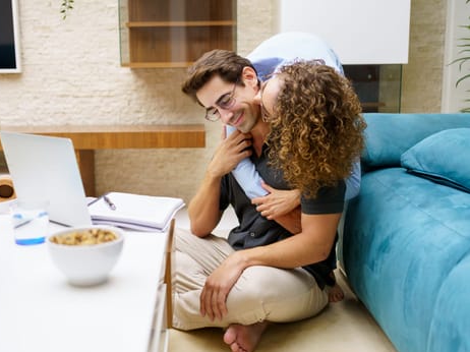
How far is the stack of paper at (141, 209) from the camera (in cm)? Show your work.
Opposite edges: (87, 207), (174, 215)
Actual size ≈ 20.2 cm
Size in the image = √((174 − 87)² + (215 − 207)²) = 87 px
Focal length ≈ 530 px
Distance = focal length × actual size / size in the image = 530 × 20.2 / 87 = 123.1 cm
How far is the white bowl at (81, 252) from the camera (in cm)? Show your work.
Opposite edges: (48, 245), (123, 245)
Actual size ≈ 11.4 cm
Size in the image = 123 − 48 = 75 px
Distance = focal length × actual size / size in the image = 530 × 11.4 / 75 = 80.6 cm
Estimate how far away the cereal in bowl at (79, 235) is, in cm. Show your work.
Opposite edges: (49, 240), (115, 233)
Actual size ≈ 10.9 cm
Size in the image = √((115 − 49)² + (240 − 233)²) = 66 px
Distance = focal length × actual size / size in the image = 530 × 10.9 / 66 = 87.5 cm
